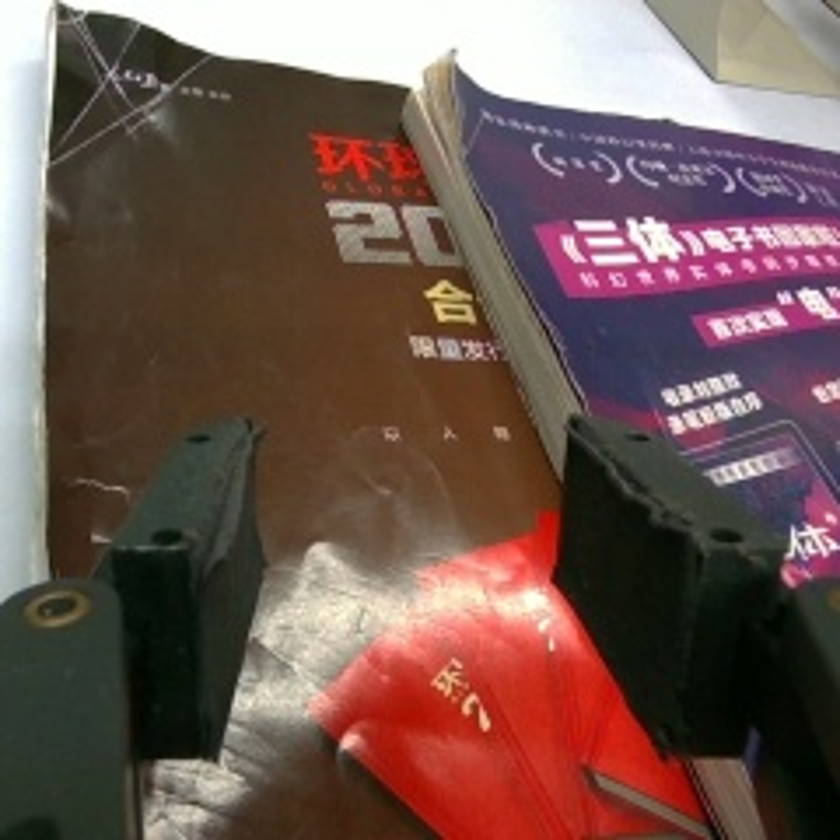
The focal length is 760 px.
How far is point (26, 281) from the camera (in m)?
0.159
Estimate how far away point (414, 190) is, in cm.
20.6
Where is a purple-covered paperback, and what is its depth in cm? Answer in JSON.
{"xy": [768, 327], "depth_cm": 18.8}
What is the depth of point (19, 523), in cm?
12.9
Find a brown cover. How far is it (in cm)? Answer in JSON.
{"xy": [239, 306], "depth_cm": 16.5}
